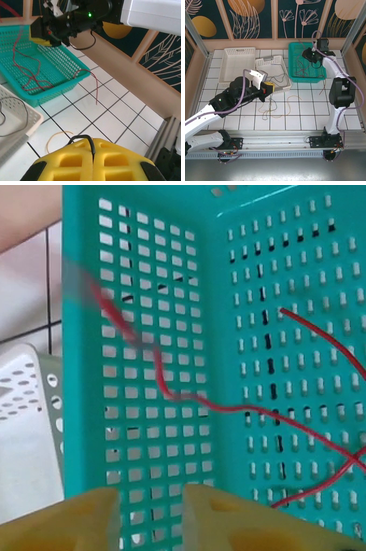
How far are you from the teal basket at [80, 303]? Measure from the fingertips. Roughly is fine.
about 14 cm
